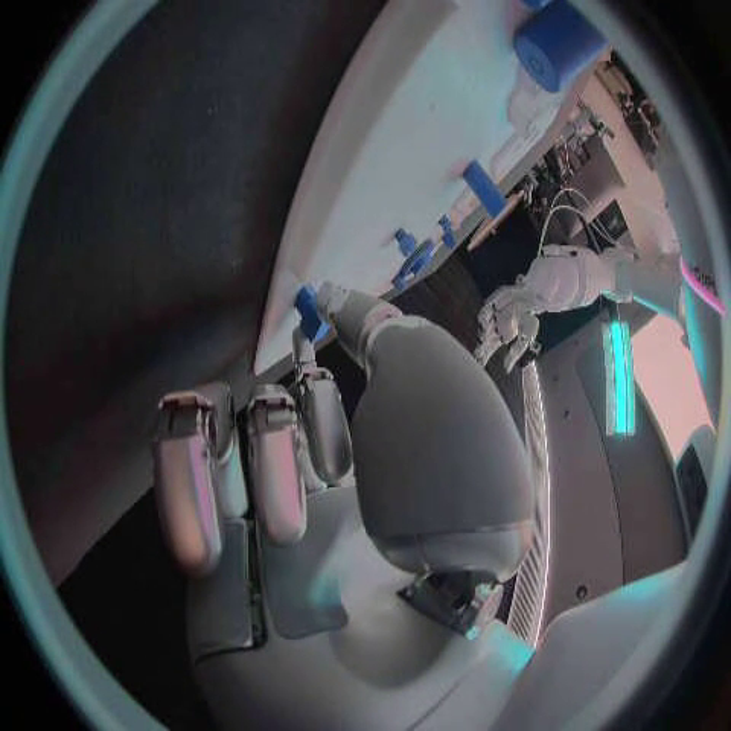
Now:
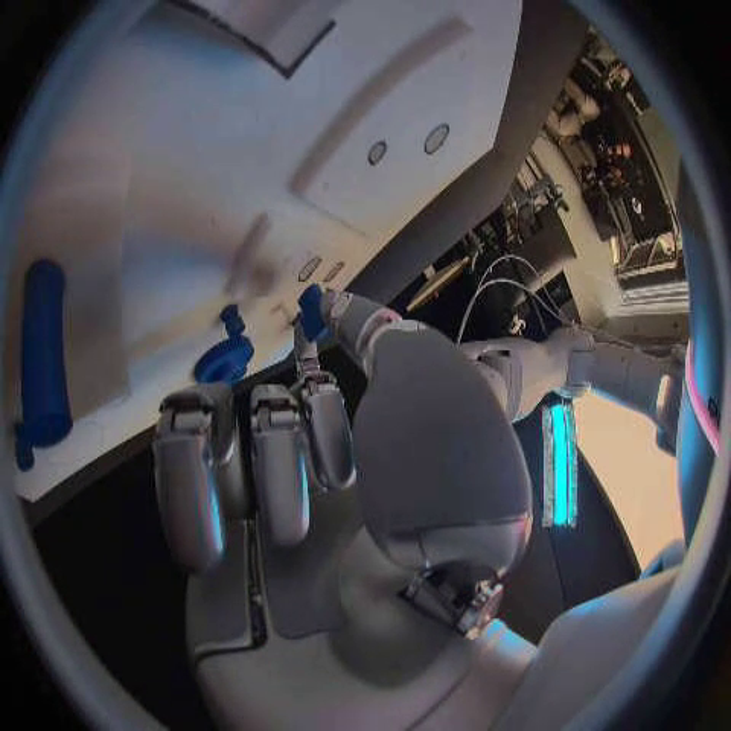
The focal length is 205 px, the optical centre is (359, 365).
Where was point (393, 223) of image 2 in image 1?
[504, 175]
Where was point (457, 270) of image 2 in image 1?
[513, 205]
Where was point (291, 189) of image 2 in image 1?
[491, 163]
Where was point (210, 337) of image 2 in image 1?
[428, 235]
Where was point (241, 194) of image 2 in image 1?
[484, 164]
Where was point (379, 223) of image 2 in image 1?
[501, 176]
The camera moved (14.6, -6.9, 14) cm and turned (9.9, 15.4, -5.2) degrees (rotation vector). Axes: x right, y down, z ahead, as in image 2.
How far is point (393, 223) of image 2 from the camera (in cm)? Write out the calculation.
Same point in image 1: (504, 175)
Lens distortion: too large to triangulate
Depth by eye ~ 18.0 cm
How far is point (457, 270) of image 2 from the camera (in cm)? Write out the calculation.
Same point in image 1: (513, 205)
Lens distortion: too large to triangulate
Depth by eye ~ 138.9 cm
